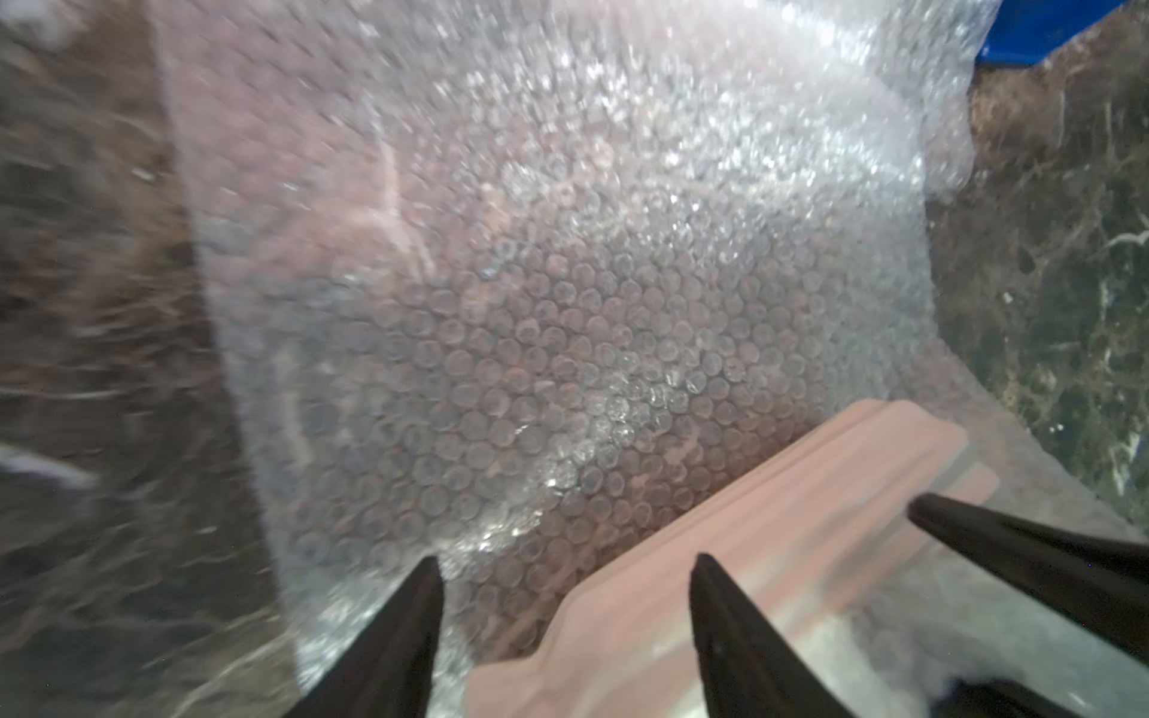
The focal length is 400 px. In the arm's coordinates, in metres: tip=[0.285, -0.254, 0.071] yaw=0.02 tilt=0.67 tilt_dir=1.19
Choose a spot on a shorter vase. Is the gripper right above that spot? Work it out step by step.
Shorter vase: pixel (776, 516)
Spot straight below the gripper: (518, 516)
Gap right in the picture ≈ 0.074 m
Gap up in the picture ≈ 0.005 m
Picture right, in the arm's axes = (cos(yaw), sin(yaw)) = (cos(0.02), sin(0.02)) = (1.000, 0.020)
Picture up, in the arm's axes = (-sin(yaw), cos(yaw)) = (-0.020, 1.000)
Move = gap right × picture right + gap up × picture up = 0.074 × (1.000, 0.020) + 0.005 × (-0.020, 1.000) = (0.074, 0.006) m
Target = tip + move = (0.285, -0.254) + (0.074, 0.006) = (0.359, -0.248) m
Distance to move = √(0.074² + 0.006²) = 0.074 m
Lined up (within 0.02 m)? 0.074 ≥ 0.02, so no
